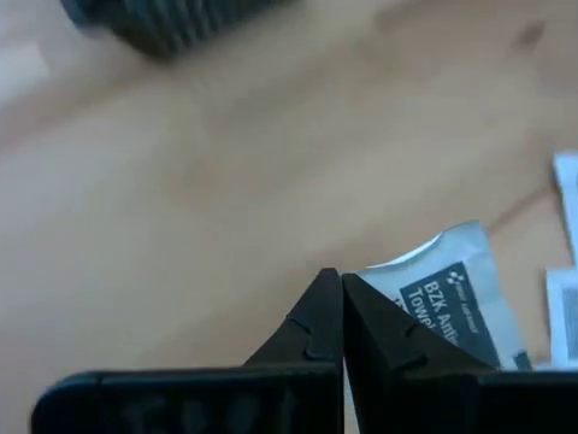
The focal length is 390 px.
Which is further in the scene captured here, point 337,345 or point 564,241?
point 564,241

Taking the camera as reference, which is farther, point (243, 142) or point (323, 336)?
point (243, 142)

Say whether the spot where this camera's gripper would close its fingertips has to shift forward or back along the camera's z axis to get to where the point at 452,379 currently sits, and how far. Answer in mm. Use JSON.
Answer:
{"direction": "back", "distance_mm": 67}

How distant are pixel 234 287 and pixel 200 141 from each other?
0.07m

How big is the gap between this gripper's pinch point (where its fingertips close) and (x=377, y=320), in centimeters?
3.3

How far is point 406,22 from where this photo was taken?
19.0cm

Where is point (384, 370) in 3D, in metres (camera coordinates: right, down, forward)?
(0.016, 0.026, 0.064)

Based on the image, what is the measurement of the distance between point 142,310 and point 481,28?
0.21 meters

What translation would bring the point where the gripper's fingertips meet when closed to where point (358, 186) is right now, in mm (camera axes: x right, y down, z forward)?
(16, -34, 70)

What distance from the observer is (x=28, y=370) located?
0.17 metres

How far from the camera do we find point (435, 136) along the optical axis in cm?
18.2

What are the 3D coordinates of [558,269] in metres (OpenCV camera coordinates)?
(0.124, 0.024, 0.172)

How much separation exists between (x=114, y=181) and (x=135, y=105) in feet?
0.12

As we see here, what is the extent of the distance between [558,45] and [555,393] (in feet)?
0.70

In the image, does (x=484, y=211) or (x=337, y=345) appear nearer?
(x=337, y=345)

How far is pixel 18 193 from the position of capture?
18.1cm

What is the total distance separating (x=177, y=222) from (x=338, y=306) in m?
0.11

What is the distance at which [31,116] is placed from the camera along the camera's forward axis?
0.607ft

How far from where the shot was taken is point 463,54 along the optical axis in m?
0.19

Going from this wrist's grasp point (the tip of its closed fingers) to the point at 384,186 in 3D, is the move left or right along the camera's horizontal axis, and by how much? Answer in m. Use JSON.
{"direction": "right", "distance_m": 0.029}

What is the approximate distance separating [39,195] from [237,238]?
0.09 m

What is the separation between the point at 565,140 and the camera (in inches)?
7.11

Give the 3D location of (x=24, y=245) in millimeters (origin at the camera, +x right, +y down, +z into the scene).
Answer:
(-117, 13, 177)

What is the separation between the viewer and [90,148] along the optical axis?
18.3cm

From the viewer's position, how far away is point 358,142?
7.15 inches
